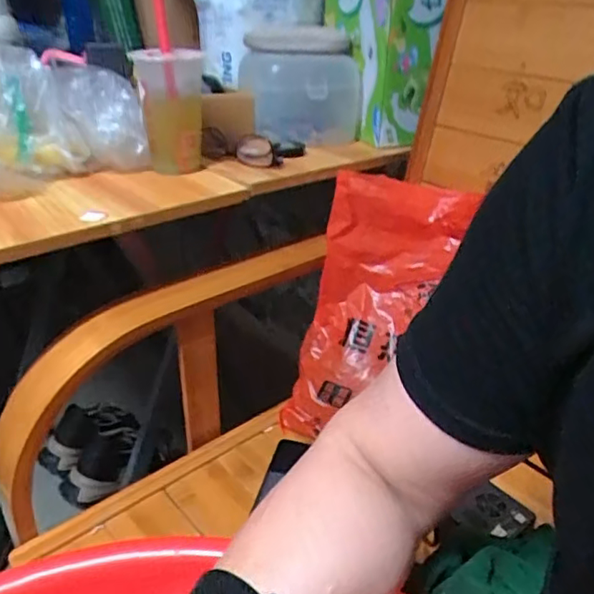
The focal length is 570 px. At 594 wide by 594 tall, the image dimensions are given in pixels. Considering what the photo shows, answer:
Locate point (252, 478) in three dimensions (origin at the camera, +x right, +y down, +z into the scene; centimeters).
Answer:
(-5.3, 22.0, 68.9)

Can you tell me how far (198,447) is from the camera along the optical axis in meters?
0.734

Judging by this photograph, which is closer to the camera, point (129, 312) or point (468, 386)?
point (468, 386)

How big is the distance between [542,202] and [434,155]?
0.506m

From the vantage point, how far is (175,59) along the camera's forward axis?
0.639 m

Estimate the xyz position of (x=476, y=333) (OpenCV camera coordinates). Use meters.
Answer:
(0.089, 0.018, 0.282)

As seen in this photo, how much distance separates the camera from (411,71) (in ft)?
2.516

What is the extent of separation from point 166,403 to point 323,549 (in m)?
0.744

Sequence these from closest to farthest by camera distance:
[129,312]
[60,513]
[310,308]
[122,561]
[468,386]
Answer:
[468,386], [122,561], [129,312], [60,513], [310,308]

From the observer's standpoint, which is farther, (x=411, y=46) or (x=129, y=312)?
(x=411, y=46)

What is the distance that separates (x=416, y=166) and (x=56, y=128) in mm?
444

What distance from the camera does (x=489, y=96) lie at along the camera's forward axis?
2.240ft

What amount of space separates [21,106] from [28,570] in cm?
50.3

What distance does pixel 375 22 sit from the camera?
2.473 ft

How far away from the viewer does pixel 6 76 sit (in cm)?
64.1

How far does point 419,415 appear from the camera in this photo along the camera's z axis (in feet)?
1.029

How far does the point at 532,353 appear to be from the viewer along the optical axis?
0.258 metres

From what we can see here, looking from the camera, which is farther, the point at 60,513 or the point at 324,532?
the point at 60,513

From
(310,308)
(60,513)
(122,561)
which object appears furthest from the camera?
(310,308)

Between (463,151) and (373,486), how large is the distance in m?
0.495

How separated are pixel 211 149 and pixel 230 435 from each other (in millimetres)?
373

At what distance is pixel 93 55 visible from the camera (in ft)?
2.721

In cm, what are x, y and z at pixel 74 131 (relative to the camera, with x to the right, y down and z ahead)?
(-26.6, -19.8, 67.9)
